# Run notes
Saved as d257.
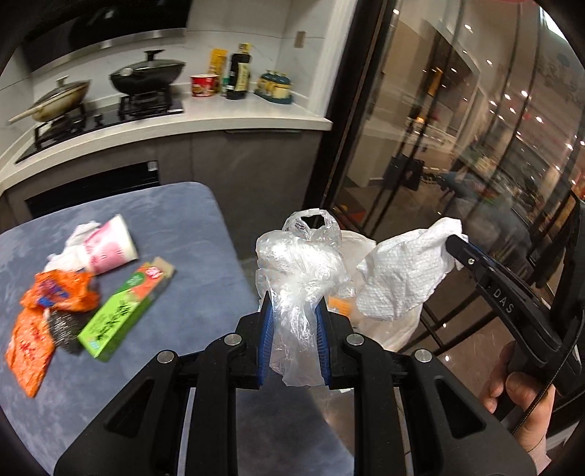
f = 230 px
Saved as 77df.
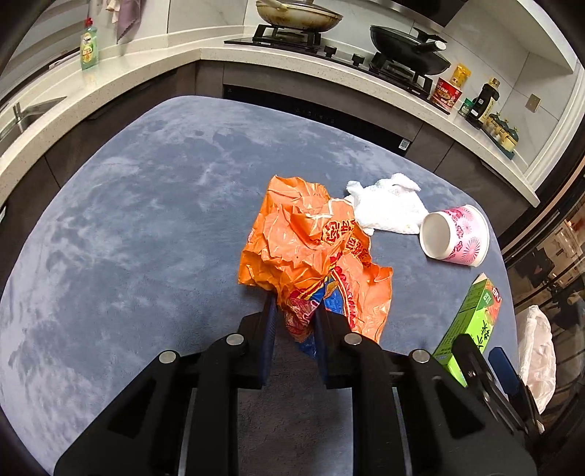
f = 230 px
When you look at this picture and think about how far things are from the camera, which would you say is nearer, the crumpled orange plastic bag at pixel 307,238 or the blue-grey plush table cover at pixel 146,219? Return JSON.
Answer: {"result": "crumpled orange plastic bag"}
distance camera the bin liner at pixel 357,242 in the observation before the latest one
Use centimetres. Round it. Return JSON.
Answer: {"result_cm": 43}
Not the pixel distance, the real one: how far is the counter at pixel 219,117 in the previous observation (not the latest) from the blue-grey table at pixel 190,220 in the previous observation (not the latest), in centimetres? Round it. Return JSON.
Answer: {"result_cm": 42}
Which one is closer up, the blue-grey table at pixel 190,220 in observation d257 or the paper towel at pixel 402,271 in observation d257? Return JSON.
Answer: {"result": "paper towel"}
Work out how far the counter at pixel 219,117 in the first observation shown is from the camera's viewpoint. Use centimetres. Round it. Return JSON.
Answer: {"result_cm": 60}
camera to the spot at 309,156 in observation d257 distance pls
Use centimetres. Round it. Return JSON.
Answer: {"result_cm": 89}
